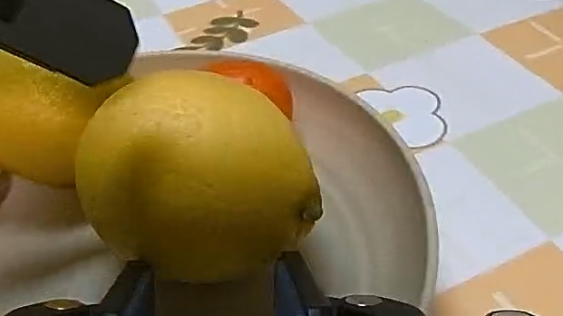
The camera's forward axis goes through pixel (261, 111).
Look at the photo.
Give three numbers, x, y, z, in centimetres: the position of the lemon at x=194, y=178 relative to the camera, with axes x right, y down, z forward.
(-0.5, 1.3, 14.1)
